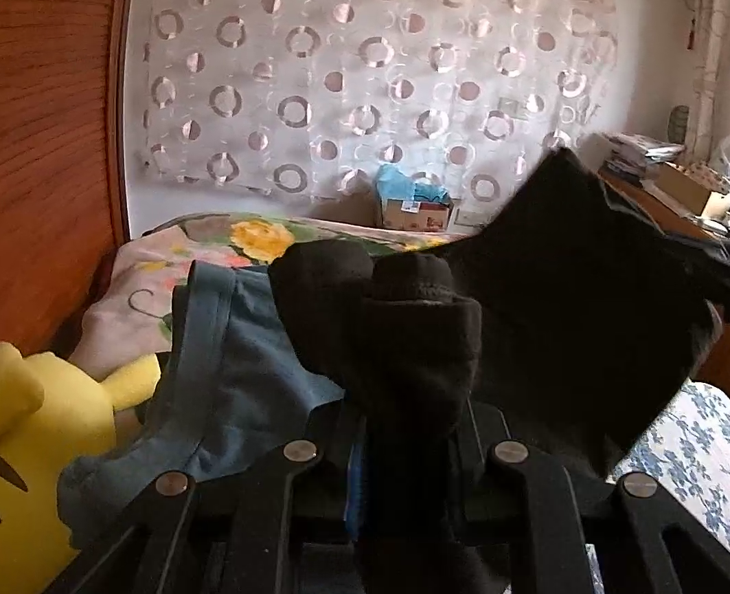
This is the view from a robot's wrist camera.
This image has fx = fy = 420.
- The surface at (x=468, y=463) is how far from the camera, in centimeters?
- 7.7 cm
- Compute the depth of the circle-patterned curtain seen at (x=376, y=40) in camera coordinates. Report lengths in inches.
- 62.6 in
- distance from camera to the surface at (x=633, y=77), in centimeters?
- 163.6 cm
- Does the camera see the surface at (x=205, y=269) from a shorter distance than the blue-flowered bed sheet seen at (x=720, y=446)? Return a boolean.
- true
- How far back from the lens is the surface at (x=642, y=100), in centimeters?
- 169.5 cm
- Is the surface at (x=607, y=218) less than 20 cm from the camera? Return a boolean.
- true
